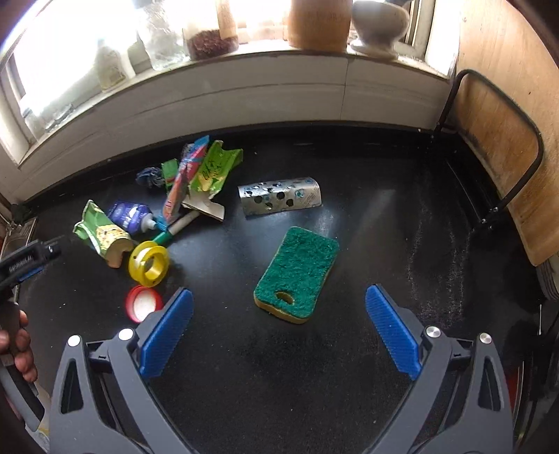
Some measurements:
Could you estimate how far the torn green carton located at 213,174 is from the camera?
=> About 30.4cm.
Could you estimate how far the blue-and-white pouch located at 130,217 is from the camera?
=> About 27.9cm.
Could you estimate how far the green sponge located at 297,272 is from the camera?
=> About 22.3cm.
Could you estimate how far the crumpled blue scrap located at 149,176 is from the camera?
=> About 30.6cm.
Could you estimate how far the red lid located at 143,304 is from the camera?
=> About 22.4cm.
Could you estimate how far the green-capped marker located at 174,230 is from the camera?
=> About 27.4cm.
